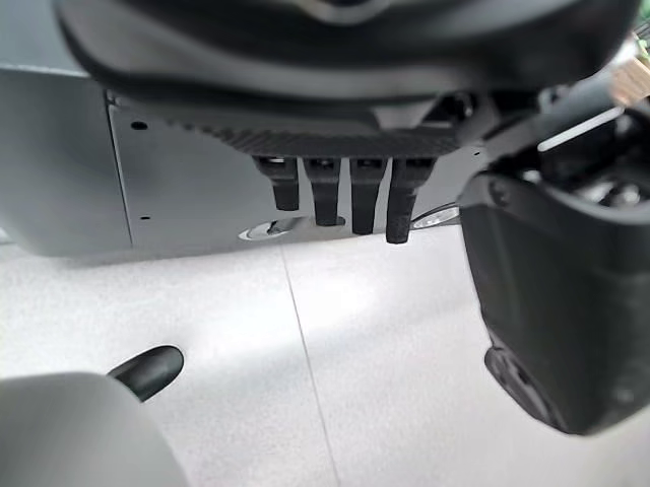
Give me the depth of the surface at x=597, y=36.
Answer:
1.8 inches
What's the front-to-back distance from the surface at x=402, y=149 to the surface at x=455, y=307, relative to the camera?
Answer:
32.1 inches
Less than 30 inches between the lens and the surface at x=178, y=405?
Answer:
yes
Depth check: which is nearer the camera, the surface at x=554, y=282 or the surface at x=453, y=285?
Answer:
the surface at x=554, y=282
distance camera the surface at x=314, y=346
Answer:
25.3 inches
How much is the distance from the surface at x=554, y=282 to the surface at x=402, y=149?
Answer:
1.7 inches
So how far is the surface at x=455, y=307 from the surface at x=453, y=285?
Answer:
2.6 inches
